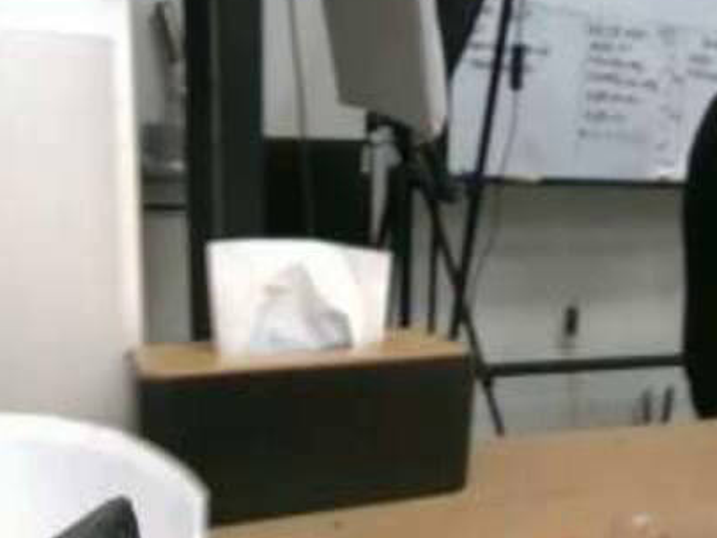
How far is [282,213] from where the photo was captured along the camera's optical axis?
8.364ft

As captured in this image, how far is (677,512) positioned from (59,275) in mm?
437

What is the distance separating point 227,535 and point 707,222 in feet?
5.239

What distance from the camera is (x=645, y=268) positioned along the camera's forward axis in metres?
2.917

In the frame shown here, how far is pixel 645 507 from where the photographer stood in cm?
58.9

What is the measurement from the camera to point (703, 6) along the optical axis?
2.669 metres

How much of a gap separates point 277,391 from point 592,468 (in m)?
0.265

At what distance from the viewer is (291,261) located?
0.610 m

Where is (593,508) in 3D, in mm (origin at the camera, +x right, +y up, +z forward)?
(166, -127, 587)

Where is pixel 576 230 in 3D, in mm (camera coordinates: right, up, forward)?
(721, 89, 2838)

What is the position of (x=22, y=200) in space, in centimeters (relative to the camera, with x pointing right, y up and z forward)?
(-21.1, 3.0, 56.7)

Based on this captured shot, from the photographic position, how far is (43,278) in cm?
57.8

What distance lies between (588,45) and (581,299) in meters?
0.650

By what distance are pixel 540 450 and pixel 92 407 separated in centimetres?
34.4

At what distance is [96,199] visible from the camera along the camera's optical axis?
1.900ft

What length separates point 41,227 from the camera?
22.54 inches

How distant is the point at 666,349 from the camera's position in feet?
9.794

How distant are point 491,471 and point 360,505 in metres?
0.120
